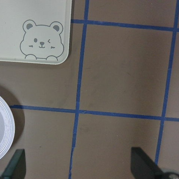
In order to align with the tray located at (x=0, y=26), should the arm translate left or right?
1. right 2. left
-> 2
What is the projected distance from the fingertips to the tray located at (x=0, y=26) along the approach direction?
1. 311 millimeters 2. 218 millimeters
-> 1
